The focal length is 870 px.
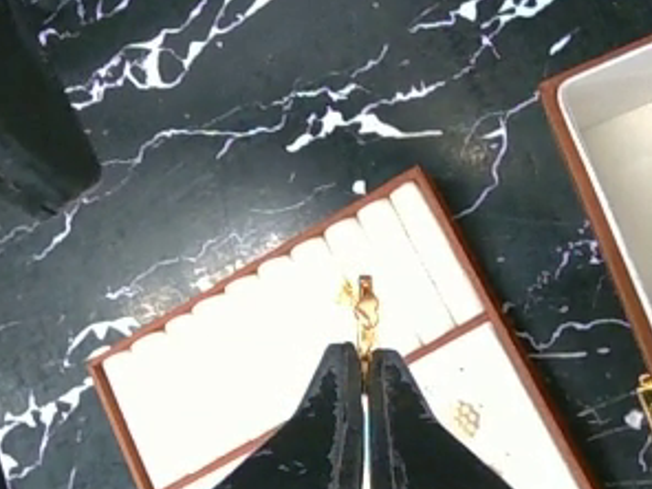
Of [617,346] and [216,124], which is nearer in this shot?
[617,346]

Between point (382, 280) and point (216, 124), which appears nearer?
point (382, 280)

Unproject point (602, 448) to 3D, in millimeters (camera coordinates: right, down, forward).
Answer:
(100, 73, 304)

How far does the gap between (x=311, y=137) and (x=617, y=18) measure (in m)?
0.129

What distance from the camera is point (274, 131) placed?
36.4cm

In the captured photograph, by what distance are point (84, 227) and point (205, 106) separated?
0.077 m

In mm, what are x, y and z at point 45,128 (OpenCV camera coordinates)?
(-35, -15, 111)

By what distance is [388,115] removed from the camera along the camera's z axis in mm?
348

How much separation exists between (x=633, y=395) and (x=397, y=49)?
0.535 ft

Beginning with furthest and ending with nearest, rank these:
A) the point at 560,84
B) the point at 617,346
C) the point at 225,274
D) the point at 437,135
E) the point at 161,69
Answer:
the point at 161,69, the point at 225,274, the point at 437,135, the point at 617,346, the point at 560,84

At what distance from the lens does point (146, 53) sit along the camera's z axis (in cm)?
39.0

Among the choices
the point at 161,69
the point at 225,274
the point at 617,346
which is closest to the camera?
the point at 617,346

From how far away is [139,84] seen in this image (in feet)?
1.276

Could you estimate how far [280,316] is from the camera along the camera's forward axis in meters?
0.328

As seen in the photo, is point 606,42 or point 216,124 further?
point 216,124

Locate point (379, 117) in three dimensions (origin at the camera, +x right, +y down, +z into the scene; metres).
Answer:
(0.022, -0.051, 0.349)

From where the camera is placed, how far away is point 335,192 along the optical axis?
351mm

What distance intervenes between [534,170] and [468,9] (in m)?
0.071

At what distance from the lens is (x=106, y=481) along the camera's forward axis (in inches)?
14.50

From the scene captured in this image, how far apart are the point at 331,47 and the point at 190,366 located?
0.142 metres

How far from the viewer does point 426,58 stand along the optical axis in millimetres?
346

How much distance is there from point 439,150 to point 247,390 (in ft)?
0.390

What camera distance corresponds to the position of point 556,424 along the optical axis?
28.7 centimetres
